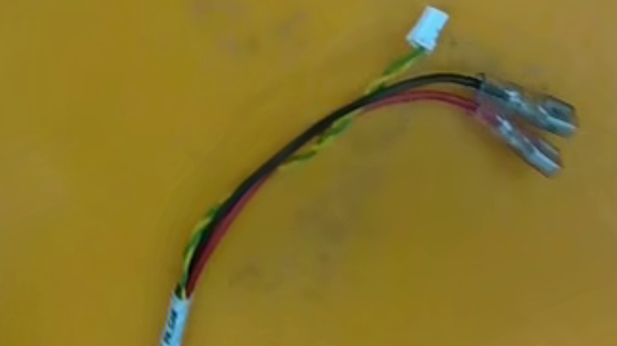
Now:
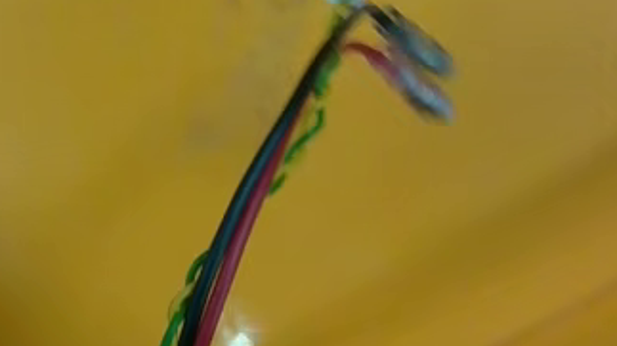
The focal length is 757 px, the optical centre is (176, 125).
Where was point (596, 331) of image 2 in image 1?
out of view
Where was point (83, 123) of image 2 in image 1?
[118, 253]
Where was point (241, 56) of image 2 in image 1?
[311, 197]
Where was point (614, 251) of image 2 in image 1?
out of view
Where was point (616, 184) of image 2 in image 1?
out of view
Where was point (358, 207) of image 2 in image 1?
out of view
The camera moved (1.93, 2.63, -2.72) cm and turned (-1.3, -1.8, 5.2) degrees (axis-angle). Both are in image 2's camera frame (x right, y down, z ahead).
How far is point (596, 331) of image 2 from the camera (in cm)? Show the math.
In image 1: out of view, so can't triangulate
Estimated depth ~ 20.8 cm
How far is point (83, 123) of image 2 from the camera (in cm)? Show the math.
In image 1: (118, 253)
Lens distortion: small
Without the rotation = (118, 253) rotated by (1.3, 1.8, -5.2) degrees = (153, 239)
Disparity in y = 239 - 123 = 116 px
Pixels from centre = 239 - 125 = 114 px
Depth = (focal length * move down - pixels from centre * move ahead) / disparity = (757 * 2.63 - 114 * (-2.72)) / 116 = (1990.91 - (-310.08)) / 116 = 2300.99 / 116 = 19.8 cm
